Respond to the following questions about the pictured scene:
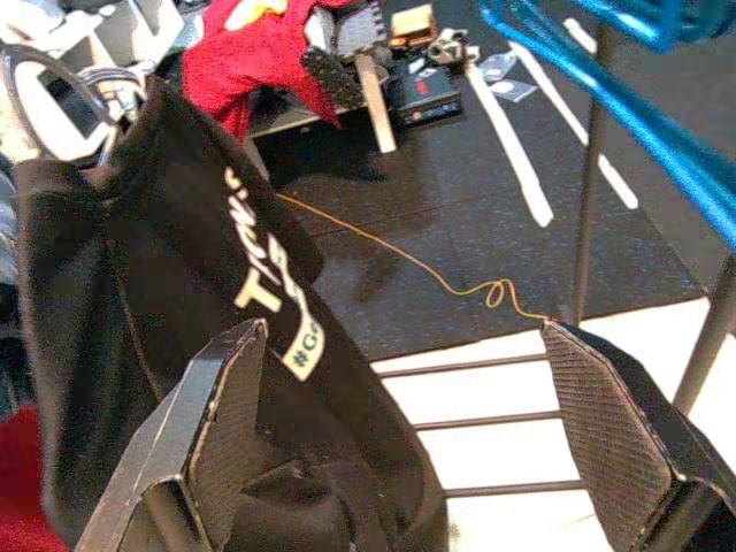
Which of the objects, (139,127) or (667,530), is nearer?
(667,530)

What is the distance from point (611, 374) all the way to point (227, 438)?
69 millimetres

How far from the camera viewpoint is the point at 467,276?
107.1 cm

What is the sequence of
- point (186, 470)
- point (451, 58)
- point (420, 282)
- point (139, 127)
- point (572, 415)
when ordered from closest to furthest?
point (186, 470) < point (572, 415) < point (139, 127) < point (420, 282) < point (451, 58)

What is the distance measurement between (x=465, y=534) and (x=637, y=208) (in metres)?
0.801

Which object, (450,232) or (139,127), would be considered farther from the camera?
(450,232)

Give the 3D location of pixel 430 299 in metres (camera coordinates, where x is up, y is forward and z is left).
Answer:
(-0.070, 1.054, -0.138)

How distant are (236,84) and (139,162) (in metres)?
1.024

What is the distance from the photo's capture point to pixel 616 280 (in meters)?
0.963

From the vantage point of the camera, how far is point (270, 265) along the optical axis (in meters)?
0.373

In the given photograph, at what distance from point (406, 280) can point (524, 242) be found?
292 mm

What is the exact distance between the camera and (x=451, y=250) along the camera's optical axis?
1.137m

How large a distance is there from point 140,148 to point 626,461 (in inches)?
10.50

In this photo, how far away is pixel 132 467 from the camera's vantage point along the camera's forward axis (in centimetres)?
7.1

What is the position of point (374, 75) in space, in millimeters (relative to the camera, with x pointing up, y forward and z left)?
(534, 1291, -14)

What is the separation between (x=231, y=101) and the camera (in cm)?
119.0

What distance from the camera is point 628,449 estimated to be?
0.076 m

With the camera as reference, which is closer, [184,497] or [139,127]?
[184,497]

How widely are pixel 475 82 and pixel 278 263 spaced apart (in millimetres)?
1493

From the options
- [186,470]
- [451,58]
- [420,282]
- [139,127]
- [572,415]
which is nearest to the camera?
[186,470]

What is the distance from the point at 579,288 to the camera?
707 millimetres

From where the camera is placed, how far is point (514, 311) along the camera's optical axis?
3.225 ft

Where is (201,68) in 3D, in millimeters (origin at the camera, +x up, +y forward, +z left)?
(519, 1209, 435)
